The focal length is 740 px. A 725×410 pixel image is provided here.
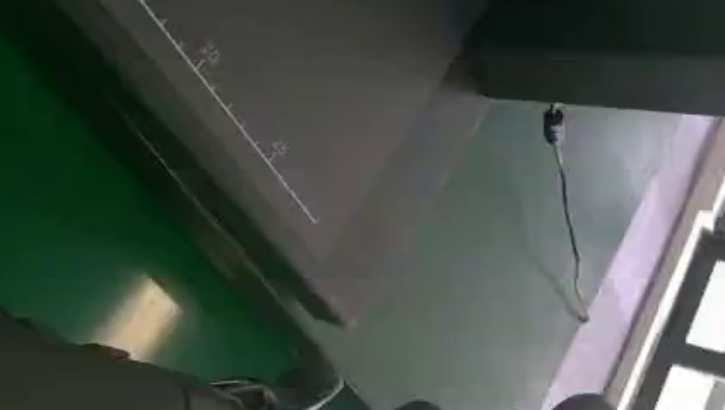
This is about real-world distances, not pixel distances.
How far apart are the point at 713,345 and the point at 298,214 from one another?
308.5cm

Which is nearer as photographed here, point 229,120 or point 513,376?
point 229,120

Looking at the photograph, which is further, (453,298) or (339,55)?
(453,298)

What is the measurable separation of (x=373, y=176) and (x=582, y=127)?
0.285 m

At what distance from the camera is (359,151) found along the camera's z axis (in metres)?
0.354

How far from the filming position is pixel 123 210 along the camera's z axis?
36.5cm

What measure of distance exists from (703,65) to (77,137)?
0.922ft

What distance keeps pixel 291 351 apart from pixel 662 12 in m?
0.272

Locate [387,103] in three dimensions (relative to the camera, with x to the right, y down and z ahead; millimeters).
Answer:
(13, -49, 362)

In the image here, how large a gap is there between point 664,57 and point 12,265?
30.3cm

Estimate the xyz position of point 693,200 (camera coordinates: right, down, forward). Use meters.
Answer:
(1.429, -0.019, 3.080)

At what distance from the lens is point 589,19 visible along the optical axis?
368mm

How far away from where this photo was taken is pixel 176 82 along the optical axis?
27.3cm

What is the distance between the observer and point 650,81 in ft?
1.126

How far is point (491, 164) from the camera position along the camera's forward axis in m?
0.490

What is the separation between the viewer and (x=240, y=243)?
0.346 metres

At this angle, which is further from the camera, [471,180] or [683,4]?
[471,180]

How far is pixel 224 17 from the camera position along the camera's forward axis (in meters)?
0.283

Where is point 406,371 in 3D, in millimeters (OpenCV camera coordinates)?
(28, 106, 468)

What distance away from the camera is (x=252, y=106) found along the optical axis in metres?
0.301

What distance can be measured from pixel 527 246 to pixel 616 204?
17.7 cm
